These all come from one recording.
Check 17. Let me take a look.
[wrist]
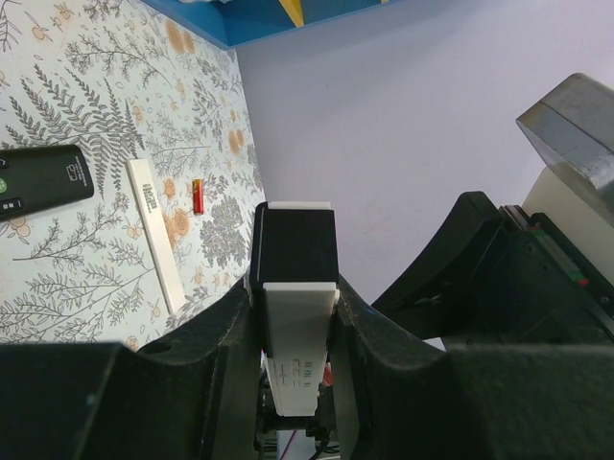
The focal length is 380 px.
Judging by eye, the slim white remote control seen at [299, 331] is 11.4 centimetres from the camera.
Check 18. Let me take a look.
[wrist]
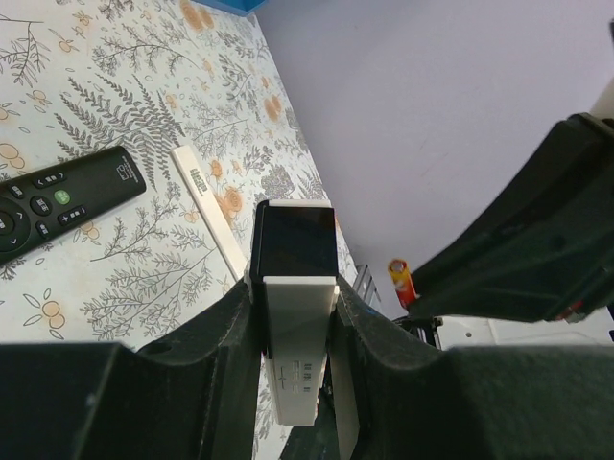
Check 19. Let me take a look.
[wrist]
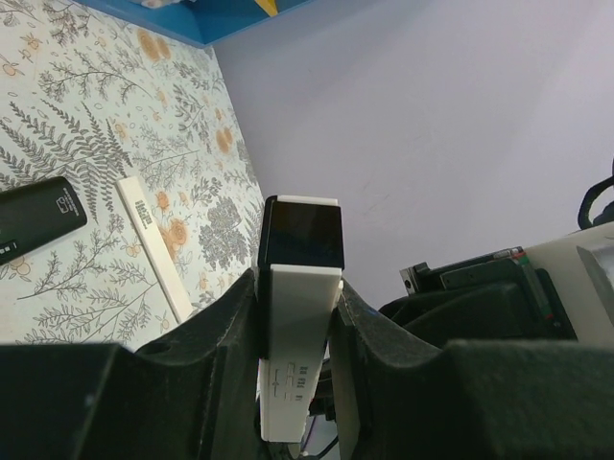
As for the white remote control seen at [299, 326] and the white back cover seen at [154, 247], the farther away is the white back cover.
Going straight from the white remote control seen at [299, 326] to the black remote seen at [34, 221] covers 20.9 centimetres.
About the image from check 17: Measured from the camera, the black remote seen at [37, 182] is 22.9 centimetres away.
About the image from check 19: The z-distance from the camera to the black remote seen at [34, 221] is 23.6 centimetres.
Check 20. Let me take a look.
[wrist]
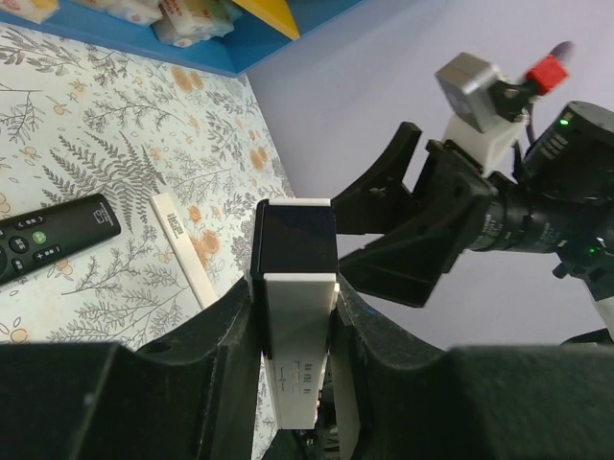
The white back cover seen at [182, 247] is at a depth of 40.3 centimetres.
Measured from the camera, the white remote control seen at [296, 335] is 12.1 centimetres away.
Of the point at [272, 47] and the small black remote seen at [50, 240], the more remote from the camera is the point at [272, 47].
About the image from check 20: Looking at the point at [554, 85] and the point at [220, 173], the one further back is the point at [220, 173].
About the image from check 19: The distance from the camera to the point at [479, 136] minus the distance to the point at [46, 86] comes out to 39.1 centimetres.
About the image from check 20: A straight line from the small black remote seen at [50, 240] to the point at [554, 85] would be 33.9 centimetres long.
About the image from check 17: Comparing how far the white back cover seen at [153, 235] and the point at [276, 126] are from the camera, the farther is the point at [276, 126].
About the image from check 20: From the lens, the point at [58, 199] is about 29.6 centimetres away.
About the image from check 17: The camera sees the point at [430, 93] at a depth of 68.5 centimetres.
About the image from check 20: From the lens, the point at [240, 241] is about 52.2 centimetres away.
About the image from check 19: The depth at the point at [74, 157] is 30.0 centimetres.
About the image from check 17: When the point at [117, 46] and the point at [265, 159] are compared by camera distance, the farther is the point at [265, 159].
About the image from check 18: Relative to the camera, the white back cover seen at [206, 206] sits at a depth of 36.8 centimetres.
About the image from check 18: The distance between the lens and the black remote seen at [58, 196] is 22.1 centimetres.
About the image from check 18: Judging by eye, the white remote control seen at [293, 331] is 11.5 centimetres from the camera.
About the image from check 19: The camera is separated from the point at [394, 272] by 78.1 centimetres.
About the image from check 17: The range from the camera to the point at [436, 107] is 68.8 centimetres.
